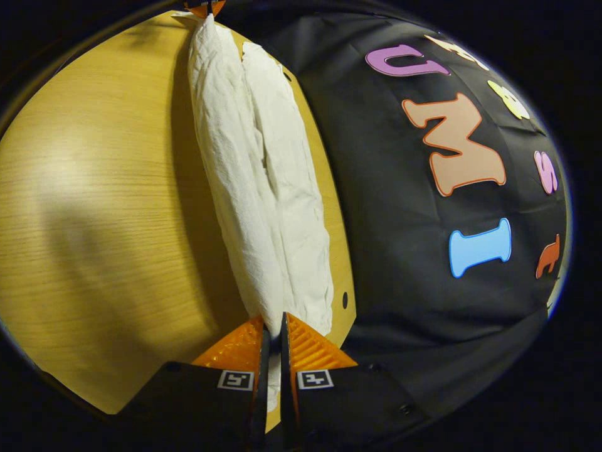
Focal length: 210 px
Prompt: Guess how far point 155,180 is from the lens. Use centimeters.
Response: 11.8 centimeters

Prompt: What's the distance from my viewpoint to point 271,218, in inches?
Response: 8.9 inches

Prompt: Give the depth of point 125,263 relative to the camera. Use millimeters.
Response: 88 millimeters

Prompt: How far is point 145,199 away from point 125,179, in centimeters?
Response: 2.3 centimeters

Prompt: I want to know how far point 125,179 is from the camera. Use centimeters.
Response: 9.4 centimeters

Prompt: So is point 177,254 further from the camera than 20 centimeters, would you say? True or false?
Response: False

